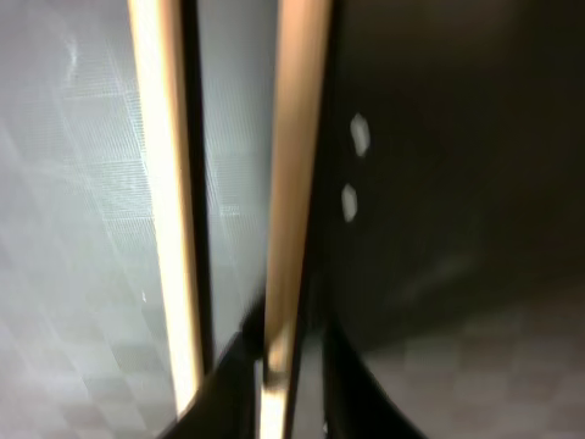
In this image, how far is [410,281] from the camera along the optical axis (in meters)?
0.083

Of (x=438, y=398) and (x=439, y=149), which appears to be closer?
(x=439, y=149)

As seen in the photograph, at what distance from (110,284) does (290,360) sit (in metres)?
0.045

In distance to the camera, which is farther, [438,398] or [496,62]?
[438,398]

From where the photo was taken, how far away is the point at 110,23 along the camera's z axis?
61mm

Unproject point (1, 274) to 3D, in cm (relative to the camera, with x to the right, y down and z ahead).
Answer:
(-6.6, 1.3, 9.0)

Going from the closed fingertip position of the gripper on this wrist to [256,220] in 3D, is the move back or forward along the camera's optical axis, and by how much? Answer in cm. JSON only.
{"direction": "back", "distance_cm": 1.8}

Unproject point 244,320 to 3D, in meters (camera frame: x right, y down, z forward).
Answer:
(-0.011, 0.023, 0.091)

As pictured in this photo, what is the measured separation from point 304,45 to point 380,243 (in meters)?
0.040

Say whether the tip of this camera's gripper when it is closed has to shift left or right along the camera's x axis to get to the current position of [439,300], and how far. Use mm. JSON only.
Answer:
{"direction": "right", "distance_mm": 32}

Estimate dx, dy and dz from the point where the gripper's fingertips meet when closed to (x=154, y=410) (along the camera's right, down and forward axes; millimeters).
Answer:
(-39, 20, 17)

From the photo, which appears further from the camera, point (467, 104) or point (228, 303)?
point (228, 303)

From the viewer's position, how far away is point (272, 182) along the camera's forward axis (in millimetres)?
72

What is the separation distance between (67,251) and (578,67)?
0.100 meters

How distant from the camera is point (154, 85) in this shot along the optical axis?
64mm

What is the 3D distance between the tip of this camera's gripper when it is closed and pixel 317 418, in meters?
0.026

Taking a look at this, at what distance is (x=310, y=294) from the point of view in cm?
8.6

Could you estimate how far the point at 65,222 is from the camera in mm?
81

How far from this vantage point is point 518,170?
69mm

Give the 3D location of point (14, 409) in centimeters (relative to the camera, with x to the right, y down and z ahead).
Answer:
(-8.3, 5.6, 11.7)

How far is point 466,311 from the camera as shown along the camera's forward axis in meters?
0.086

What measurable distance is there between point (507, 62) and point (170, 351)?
0.094 m

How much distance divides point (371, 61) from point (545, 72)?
0.089 feet

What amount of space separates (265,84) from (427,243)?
4.3cm

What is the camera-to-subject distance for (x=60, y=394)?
11.2cm
